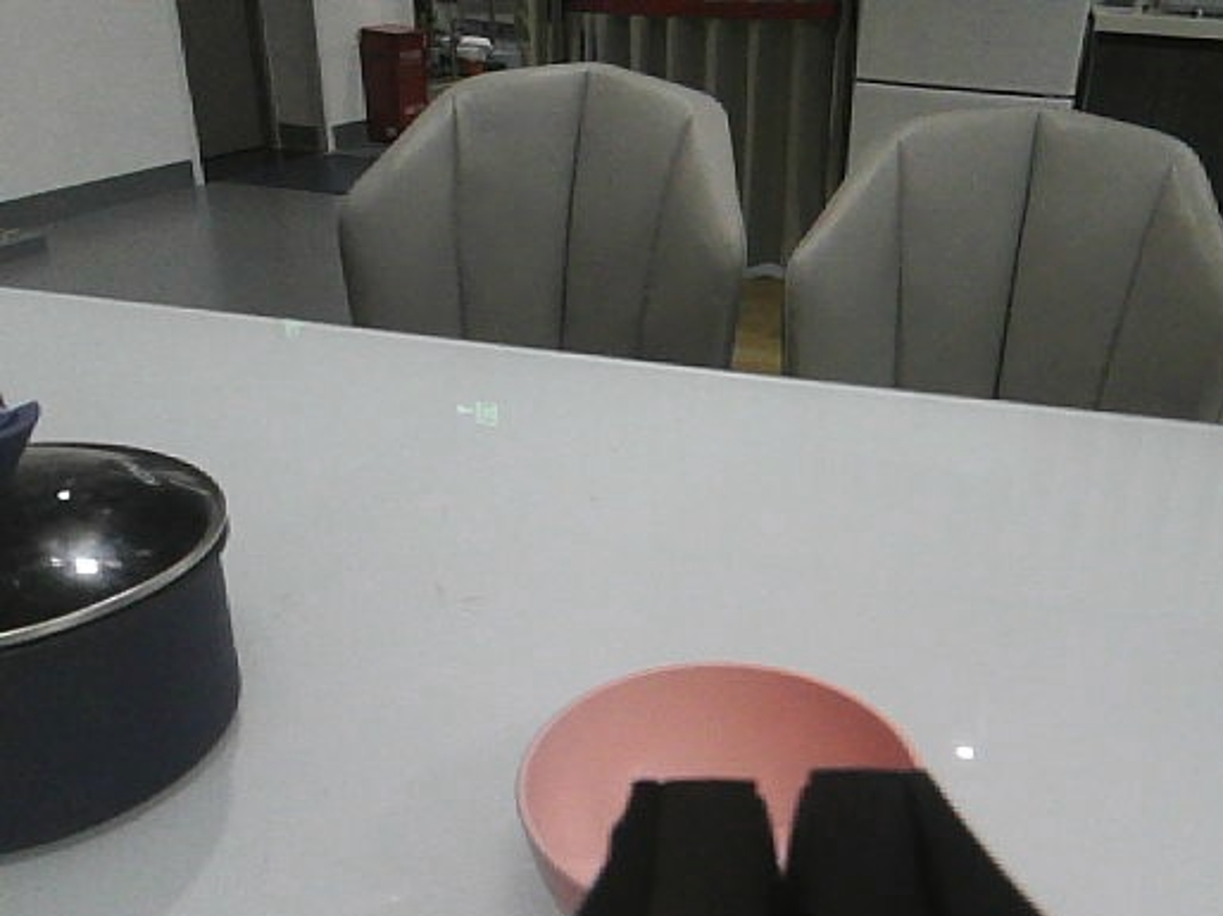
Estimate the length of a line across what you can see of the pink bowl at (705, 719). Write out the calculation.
Real size ≈ 13.4 cm
Edges: (522, 814), (883, 717)
Size in the image = √((883 − 522)² + (814 − 717)²) = 374 px
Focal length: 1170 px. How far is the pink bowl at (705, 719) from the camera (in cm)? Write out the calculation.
Distance = focal length × real size / size in the image = 1170 × 13.4 / 374 = 41.9 cm
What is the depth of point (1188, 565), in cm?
68.3
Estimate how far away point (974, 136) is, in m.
1.305
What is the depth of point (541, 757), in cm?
41.6
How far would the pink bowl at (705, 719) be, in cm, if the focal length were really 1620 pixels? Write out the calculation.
Distance = focal length × real size / size in the image = 1620 × 13.4 / 374 = 58.0 cm
